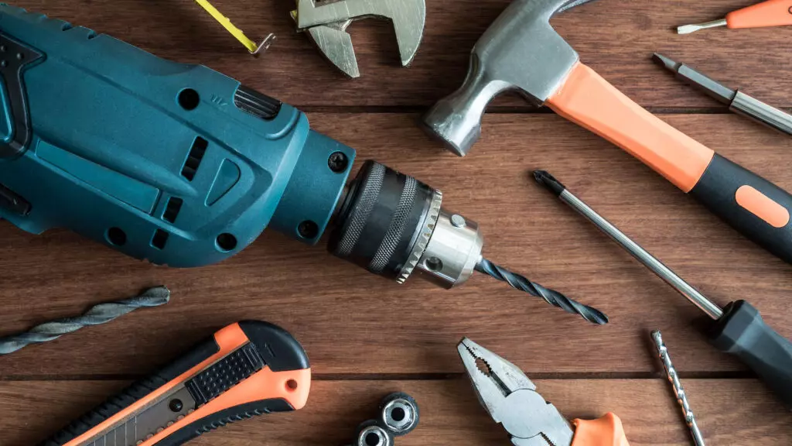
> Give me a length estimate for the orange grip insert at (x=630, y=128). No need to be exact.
A ruler laid along the orange grip insert at (x=630, y=128) would read about 7 centimeters.
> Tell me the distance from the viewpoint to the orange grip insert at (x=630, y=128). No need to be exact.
The orange grip insert at (x=630, y=128) appears at a camera distance of 39 centimeters.
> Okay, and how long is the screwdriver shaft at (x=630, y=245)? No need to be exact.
The longest side of the screwdriver shaft at (x=630, y=245) is approximately 10 centimeters.
